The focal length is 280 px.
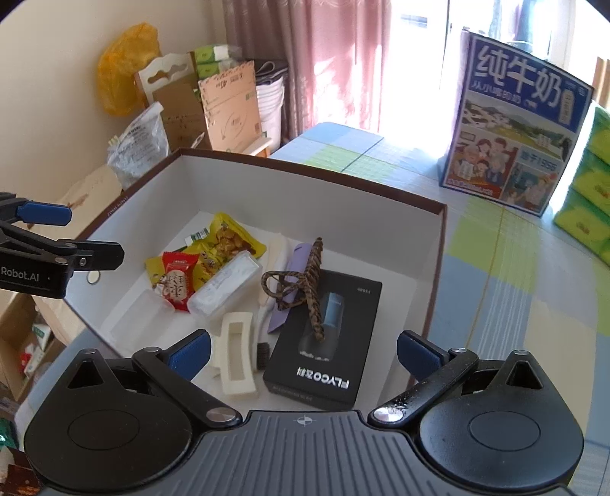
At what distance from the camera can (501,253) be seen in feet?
1.134

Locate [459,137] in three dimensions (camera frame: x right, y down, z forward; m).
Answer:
(0.239, -0.195, 0.365)

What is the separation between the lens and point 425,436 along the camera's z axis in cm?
4.7

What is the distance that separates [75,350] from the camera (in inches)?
10.45

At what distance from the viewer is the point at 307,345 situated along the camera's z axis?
0.235 metres

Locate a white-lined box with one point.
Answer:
(427, 244)

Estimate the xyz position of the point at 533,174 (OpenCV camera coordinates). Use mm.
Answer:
(380, -147, 347)

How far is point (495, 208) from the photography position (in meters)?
0.410

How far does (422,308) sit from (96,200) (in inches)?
51.84

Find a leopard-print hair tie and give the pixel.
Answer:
(301, 282)

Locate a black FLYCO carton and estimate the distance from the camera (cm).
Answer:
[324, 343], 23.5 cm

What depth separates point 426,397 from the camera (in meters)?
0.062

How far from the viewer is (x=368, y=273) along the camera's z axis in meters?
0.334

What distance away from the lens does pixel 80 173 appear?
1.111m

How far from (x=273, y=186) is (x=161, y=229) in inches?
6.73

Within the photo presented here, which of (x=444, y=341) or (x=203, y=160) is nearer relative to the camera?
(x=444, y=341)

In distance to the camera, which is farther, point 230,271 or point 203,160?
point 203,160

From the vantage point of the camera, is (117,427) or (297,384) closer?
(117,427)

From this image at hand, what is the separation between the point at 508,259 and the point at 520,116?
0.719 feet

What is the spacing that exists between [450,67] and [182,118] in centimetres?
129.0
